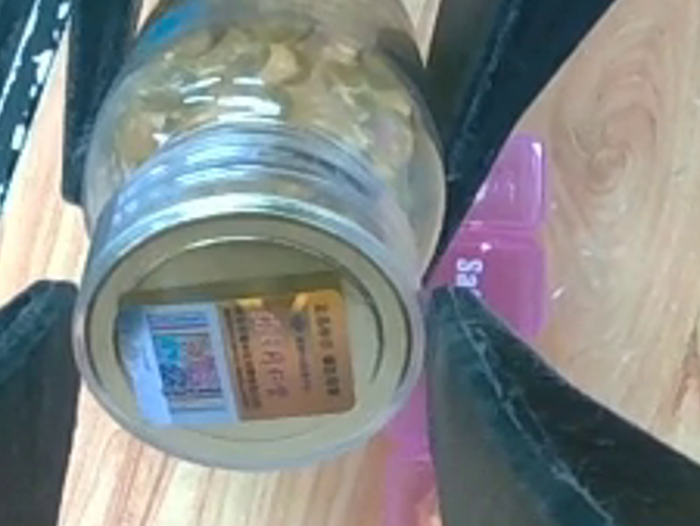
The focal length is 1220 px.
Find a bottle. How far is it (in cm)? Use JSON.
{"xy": [266, 160], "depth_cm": 13.6}
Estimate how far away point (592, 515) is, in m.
0.08
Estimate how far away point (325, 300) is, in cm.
13.3
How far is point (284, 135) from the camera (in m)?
0.14
